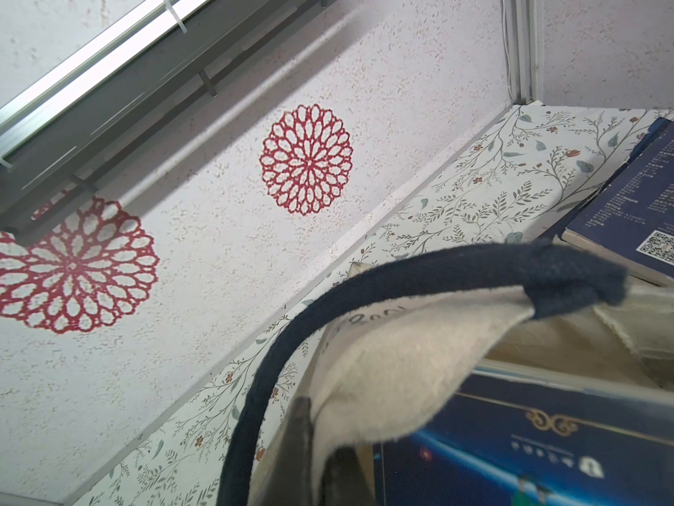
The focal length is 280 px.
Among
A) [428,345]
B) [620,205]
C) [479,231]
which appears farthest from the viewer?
[479,231]

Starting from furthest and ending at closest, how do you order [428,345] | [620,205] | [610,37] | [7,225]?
[610,37]
[620,205]
[7,225]
[428,345]

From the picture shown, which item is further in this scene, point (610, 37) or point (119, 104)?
point (610, 37)

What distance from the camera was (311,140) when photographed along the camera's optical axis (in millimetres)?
456

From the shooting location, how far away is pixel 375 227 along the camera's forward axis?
1.840 ft

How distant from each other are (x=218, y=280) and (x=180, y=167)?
0.19 meters

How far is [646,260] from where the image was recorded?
258 millimetres

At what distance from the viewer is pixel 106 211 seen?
370mm

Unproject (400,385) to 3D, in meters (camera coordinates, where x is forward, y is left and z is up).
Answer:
(0.079, -0.017, -0.034)

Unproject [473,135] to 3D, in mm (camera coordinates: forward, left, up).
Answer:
(589, -275, 224)

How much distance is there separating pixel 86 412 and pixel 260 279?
14.11 inches

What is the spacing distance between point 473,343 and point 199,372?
1.900 feet

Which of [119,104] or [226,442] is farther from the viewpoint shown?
[226,442]

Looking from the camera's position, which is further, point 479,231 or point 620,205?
point 479,231

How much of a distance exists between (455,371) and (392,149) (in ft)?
1.64

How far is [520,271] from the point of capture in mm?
78

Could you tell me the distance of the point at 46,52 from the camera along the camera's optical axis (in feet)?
0.94

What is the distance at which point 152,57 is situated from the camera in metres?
0.29

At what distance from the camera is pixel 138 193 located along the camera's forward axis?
378 mm

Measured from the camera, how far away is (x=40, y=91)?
27.6cm

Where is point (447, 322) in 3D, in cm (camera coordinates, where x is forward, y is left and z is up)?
(8.4, -3.2, -1.9)

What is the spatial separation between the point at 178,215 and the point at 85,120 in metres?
0.15

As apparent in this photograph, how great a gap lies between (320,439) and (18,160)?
1.374 ft
